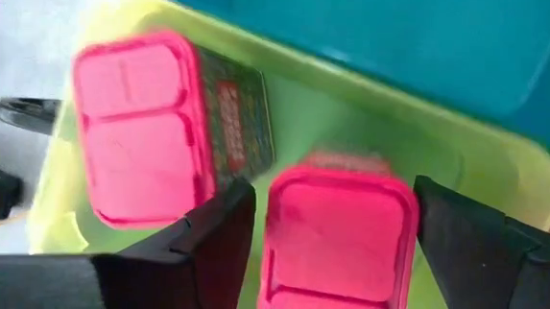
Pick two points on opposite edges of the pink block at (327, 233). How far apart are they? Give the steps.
True size ≈ 4.4 cm
Edges: (264, 227), (414, 242)
Size in pixels = √((414 - 264)² + (242 - 227)²) = 151 px
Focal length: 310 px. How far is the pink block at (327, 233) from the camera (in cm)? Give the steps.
Depth = focal length · true size / size in pixels = 310 · 4.4 / 151 = 9.0 cm
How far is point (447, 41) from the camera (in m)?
0.164
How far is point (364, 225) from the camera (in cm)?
8.8
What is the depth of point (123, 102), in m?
0.102
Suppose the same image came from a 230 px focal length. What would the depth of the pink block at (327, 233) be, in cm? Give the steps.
Depth = focal length · true size / size in pixels = 230 · 4.4 / 151 = 6.7 cm
